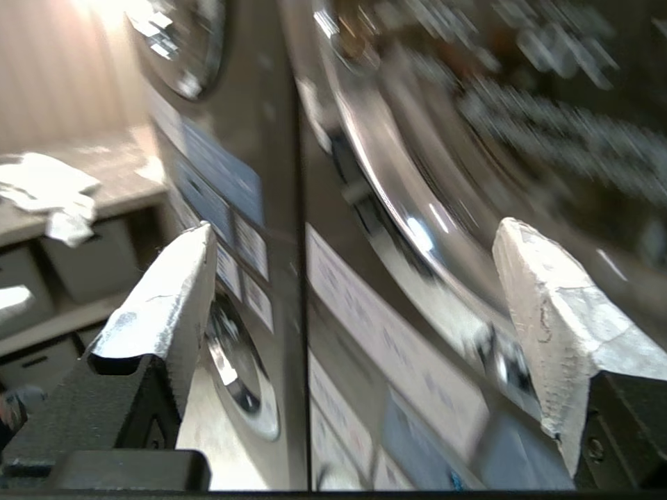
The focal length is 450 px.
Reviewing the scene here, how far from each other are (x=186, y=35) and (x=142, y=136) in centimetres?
92.5

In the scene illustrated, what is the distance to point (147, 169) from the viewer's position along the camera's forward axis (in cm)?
131.8

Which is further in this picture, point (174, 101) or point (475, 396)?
point (174, 101)

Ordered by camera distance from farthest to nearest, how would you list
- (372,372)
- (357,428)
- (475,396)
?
(357,428), (372,372), (475,396)

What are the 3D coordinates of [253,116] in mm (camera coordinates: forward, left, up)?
(580, 103, 172)

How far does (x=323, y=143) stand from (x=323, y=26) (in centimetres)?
9.9

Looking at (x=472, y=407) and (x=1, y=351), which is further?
(x=1, y=351)

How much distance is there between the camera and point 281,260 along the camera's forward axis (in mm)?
711

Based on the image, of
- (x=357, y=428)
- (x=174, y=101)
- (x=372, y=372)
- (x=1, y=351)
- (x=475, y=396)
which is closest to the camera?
(x=475, y=396)

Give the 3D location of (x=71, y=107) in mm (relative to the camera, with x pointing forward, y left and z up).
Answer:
(1440, 852, 465)

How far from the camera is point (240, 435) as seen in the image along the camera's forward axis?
150.6 centimetres

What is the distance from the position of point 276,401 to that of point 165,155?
0.60 metres

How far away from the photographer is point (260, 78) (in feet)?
1.79

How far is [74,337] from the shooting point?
149.4 centimetres

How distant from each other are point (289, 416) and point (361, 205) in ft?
2.43

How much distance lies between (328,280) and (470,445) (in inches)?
8.86

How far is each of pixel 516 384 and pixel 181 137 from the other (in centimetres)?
73.1

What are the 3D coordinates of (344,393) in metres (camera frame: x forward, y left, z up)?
(0.616, -0.014, -0.195)

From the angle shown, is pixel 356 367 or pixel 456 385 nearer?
pixel 456 385

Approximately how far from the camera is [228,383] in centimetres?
126.6

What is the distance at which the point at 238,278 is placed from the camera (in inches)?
34.71

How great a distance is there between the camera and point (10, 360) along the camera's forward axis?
139.1 cm

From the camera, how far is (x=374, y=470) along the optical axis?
2.063ft
